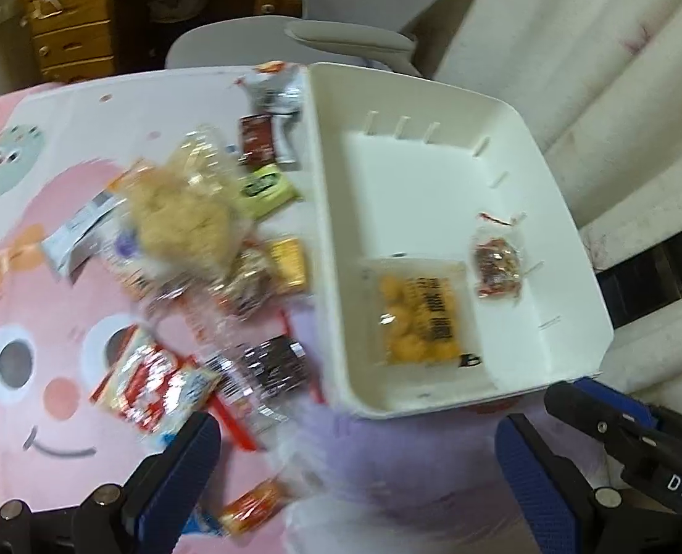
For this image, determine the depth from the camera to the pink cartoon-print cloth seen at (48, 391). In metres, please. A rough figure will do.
0.23
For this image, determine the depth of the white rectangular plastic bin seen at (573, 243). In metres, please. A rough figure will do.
0.31
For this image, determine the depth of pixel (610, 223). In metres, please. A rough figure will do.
0.32
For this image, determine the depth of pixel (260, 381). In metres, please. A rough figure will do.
0.27
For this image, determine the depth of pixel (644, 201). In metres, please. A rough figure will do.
0.28
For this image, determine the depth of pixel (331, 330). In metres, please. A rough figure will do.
0.22
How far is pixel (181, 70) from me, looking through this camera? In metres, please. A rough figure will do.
0.42
